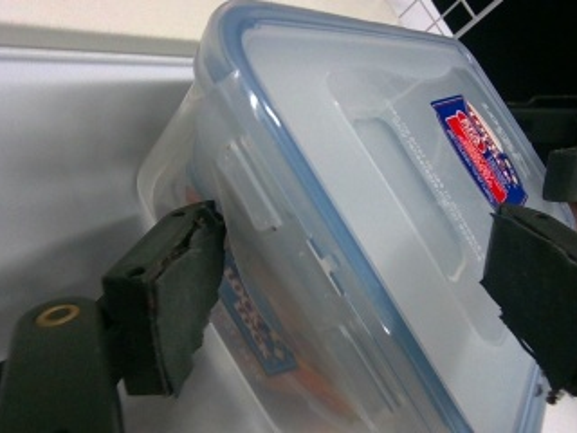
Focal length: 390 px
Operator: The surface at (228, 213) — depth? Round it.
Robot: Maybe 9 centimetres.
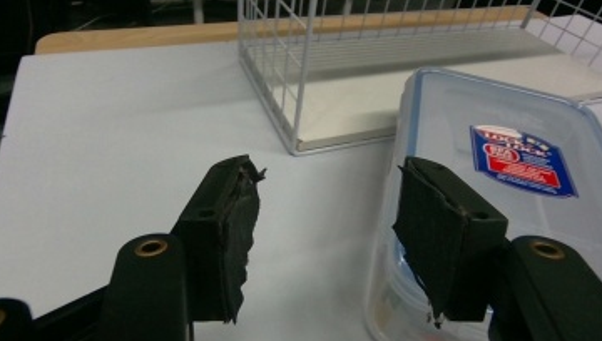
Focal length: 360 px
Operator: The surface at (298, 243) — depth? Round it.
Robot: Maybe 23 centimetres.
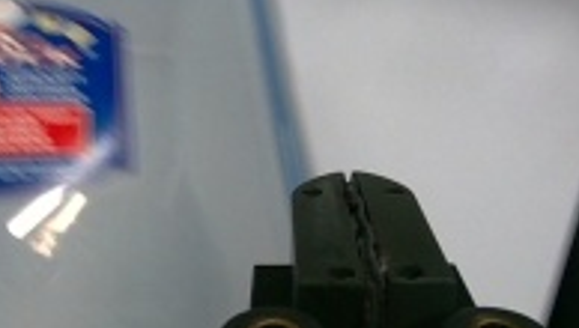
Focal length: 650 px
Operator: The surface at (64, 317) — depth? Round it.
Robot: Maybe 18 centimetres.
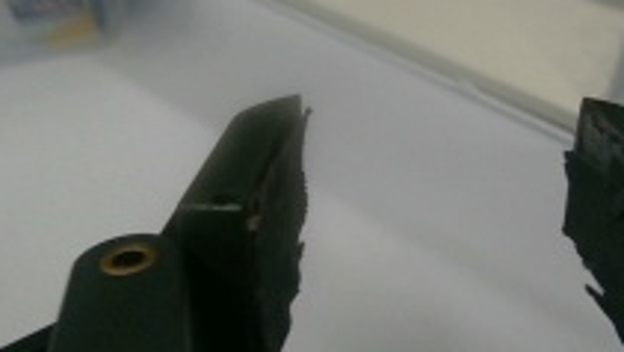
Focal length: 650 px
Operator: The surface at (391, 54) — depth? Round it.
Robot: Maybe 30 centimetres.
